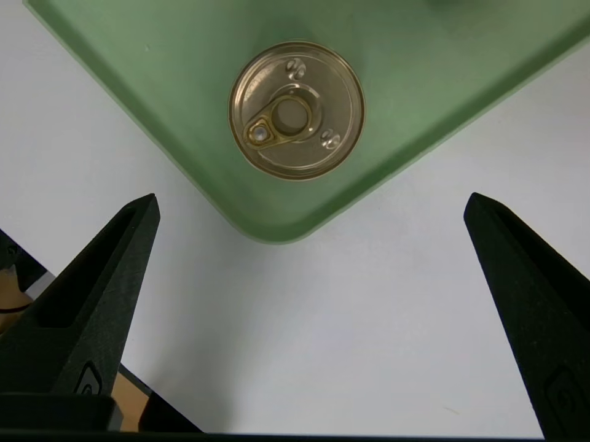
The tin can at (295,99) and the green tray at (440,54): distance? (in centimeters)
8.4 cm
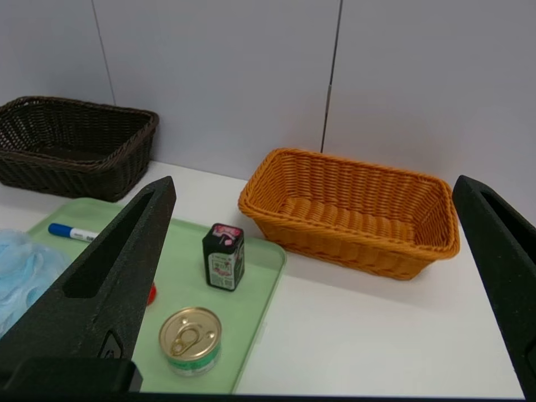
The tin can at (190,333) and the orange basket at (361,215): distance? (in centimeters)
34.5 cm
